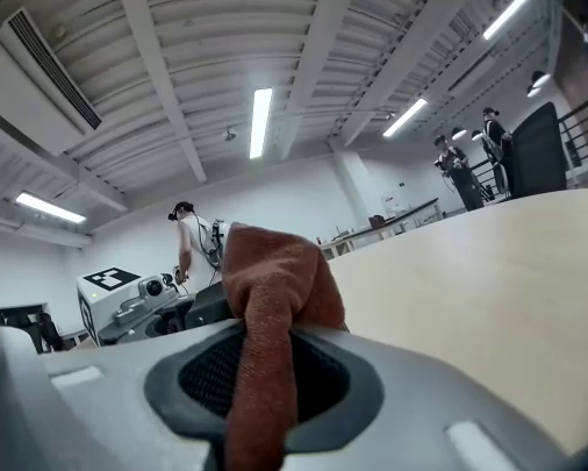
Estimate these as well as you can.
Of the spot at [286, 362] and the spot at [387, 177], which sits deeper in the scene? Between the spot at [286, 362] and the spot at [387, 177], the one lying at greater depth is the spot at [387, 177].
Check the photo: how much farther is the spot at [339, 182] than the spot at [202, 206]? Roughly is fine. Along the optical axis, the spot at [339, 182] lies beyond the spot at [202, 206] by 3 feet.
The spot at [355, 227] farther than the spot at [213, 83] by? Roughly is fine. The difference in camera distance, the spot at [355, 227] minus the spot at [213, 83], is 8 feet.
